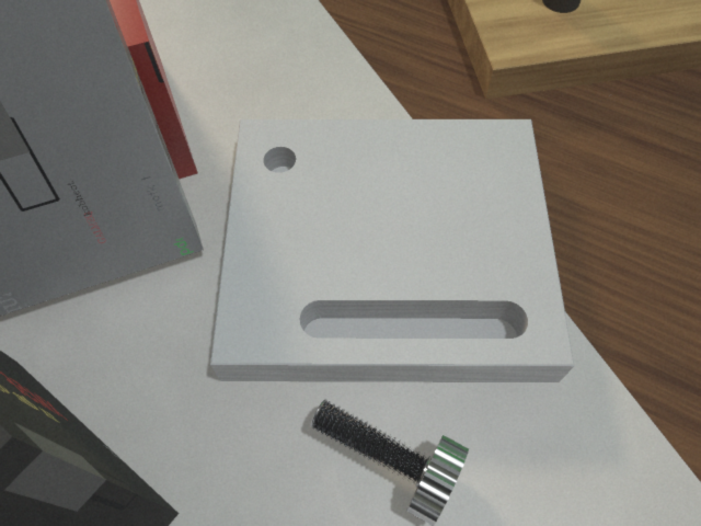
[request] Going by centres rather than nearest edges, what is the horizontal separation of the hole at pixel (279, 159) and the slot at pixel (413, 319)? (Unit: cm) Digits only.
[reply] 9.5
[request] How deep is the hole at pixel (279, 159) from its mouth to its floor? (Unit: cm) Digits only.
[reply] 1.5
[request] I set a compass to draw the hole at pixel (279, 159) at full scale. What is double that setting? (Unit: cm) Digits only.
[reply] 1.5
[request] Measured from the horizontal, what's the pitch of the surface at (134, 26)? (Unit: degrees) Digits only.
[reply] 0
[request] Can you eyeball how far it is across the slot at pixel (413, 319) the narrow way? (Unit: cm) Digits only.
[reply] 1.6
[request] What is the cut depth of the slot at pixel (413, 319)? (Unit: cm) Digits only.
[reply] 1.8
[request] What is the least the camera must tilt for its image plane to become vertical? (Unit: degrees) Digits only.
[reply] 62
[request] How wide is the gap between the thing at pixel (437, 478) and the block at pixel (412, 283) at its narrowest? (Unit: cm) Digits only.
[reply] 1.1
